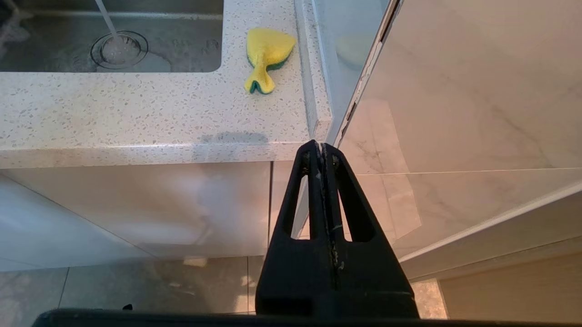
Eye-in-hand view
Between point column 95, row 79 and point column 98, row 149, what's the distance (millimeters)? Answer in a sentence. -> They're about 94mm apart.
What's the distance from my viewpoint to point column 218, row 136 (millimeters)? Tell me briefly. -> Looks like 308mm.
Point column 218, row 136 and point column 8, row 127: distance (millimeters)? Answer in a sentence. -> That's roughly 210mm.
What's the 3D distance point column 192, row 112 to point column 146, row 126 (millimeters)? Tell me briefly. -> Best guess: 50mm.
